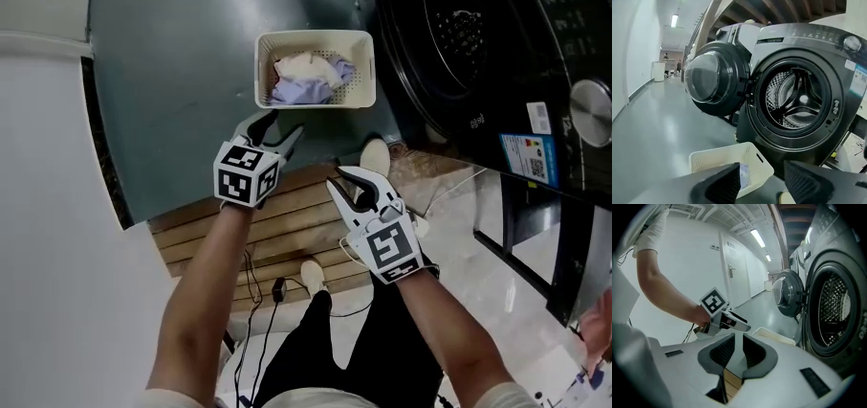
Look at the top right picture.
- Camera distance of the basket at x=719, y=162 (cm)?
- Approximately 46.5 centimetres.
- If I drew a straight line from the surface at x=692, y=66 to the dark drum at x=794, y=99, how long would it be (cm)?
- Approximately 83.1 centimetres.
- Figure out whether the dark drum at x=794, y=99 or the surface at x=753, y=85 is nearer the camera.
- The surface at x=753, y=85.
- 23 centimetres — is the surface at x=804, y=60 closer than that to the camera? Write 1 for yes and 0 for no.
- 0
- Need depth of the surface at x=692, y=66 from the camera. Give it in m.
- Approximately 0.519 metres.
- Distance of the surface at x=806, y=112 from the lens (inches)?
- Approximately 24.1 inches.
